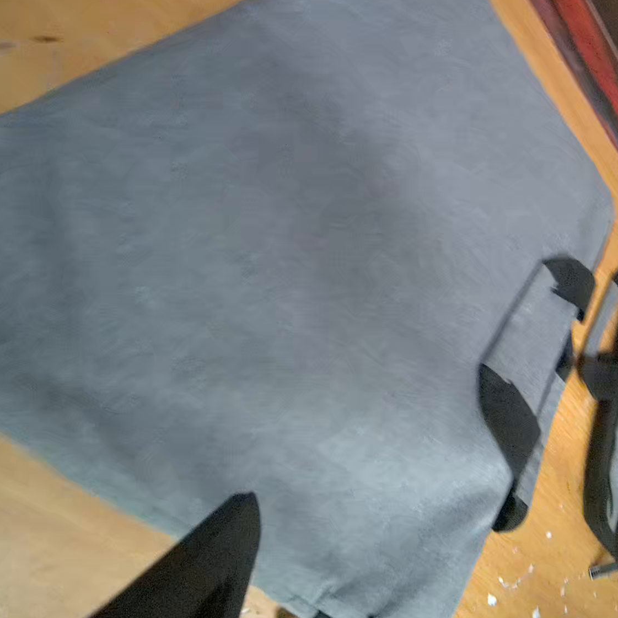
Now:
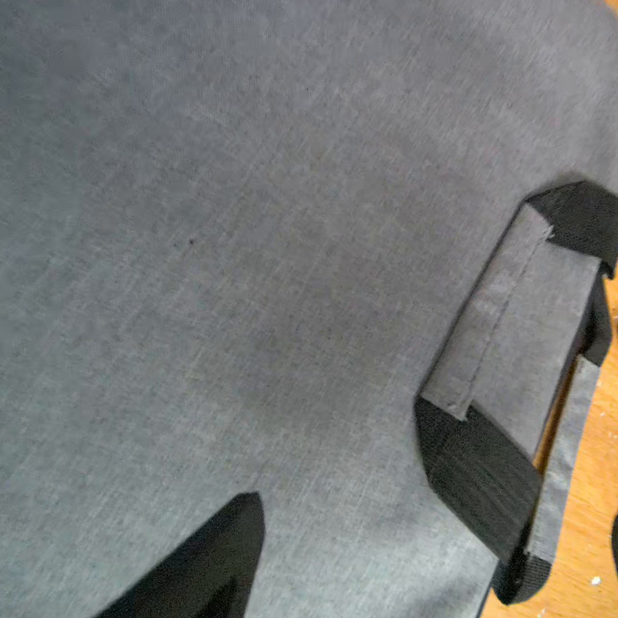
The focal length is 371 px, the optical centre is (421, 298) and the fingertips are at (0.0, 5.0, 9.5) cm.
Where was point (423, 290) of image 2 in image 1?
[488, 299]
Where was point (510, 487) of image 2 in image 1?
[526, 435]
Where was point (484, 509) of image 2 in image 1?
[512, 445]
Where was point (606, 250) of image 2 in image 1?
[581, 303]
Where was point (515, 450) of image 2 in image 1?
[529, 412]
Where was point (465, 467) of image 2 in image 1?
[505, 414]
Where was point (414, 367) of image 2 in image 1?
[481, 344]
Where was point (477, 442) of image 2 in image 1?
[512, 400]
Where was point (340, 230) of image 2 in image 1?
[451, 250]
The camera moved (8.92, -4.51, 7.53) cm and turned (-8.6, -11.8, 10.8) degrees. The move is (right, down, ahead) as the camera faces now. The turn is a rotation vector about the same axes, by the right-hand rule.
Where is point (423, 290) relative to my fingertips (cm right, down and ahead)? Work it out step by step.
Match in image 1: (488, 299)
Lens distortion: small
Without the rotation = (488, 299) rotated by (8.6, 11.8, -10.8) degrees = (566, 220)
Parallax in x = 566 - 423 = 143 px
Pixels from centre = 566 - 421 = 145 px
Depth = (focal length * move right - pixels from centre * move ahead) / parallax = (371 * 8.92 - 145 * 7.53) / 143 = (3309.32 - 1091.85) / 143 = 2217.47 / 143 = 15.5 cm
Right of the camera = (x - centre x) * depth / focal length = (423 - 421) * 15.5 / 371 = 0.1 cm
Down from the camera = (y - centre y) * depth / focal length = (290 - 298) * 15.5 / 371 = -0.3 cm
Offset = (right, down, depth) - fingertips = (0.1, -0.3, 15.5) - (0.0, 5.0, 9.5) = (0.1, -5.3, 6.0) cm
Between the fingers? no
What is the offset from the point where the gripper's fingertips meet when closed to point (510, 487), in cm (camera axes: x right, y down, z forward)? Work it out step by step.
Match in image 1: (526, 435)
Lens distortion: small
Without the rotation = (526, 435) rotated by (8.6, 11.8, -10.8) degrees = (629, 354)
Parallax in y = 354 - 487 = -133 px
Pixels from centre = 354 - 298 = 56 px
Depth = (focal length * move down - pixels from centre * move ahead) / parallax = (371 * (-4.51) - 56 * 7.53) / (-133) = (-1673.21 - 421.68) / (-133) = -2094.89 / (-133) = 15.8 cm
Right of the camera: about 3.7 cm
Down from the camera: about 7.5 cm
Offset = (right, down, depth) - fingertips = (3.7, 7.5, 15.8) - (0.0, 5.0, 9.5) = (3.7, 2.5, 6.3) cm
Between the fingers? no
